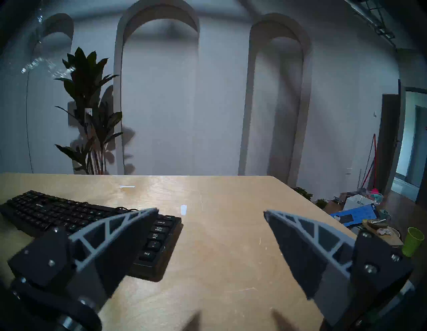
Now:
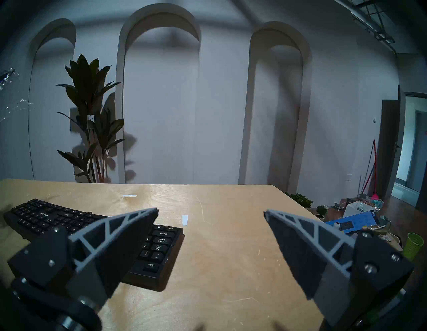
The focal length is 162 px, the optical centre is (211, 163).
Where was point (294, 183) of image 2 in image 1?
[294, 177]
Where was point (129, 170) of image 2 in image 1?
[128, 163]
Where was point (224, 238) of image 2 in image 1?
[224, 228]
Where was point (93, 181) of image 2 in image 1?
[92, 174]
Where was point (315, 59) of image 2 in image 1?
[315, 51]
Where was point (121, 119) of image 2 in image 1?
[119, 113]
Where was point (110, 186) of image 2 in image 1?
[108, 178]
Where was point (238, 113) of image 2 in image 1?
[238, 106]
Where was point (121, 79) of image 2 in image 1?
[119, 71]
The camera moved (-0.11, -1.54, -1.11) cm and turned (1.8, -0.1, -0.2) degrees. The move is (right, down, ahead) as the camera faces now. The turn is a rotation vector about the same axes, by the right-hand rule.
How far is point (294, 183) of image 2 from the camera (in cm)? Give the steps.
Match in image 1: (294, 177)
Lens distortion: small
Corrected for the turn = (294, 177) rotated by (-1.8, 0.1, 0.2) degrees = (295, 182)
Disparity in x = 295 - 294 = 1 px, too small to triangulate
Depth ≈ 215.1 cm
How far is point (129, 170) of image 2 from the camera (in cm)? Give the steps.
Match in image 1: (128, 163)
Lens distortion: small
Corrected for the turn = (128, 163) rotated by (-1.8, 0.1, 0.2) degrees = (128, 168)
Disparity in y = 168 - 170 = -2 px, too small to triangulate
Depth ≈ 184.0 cm
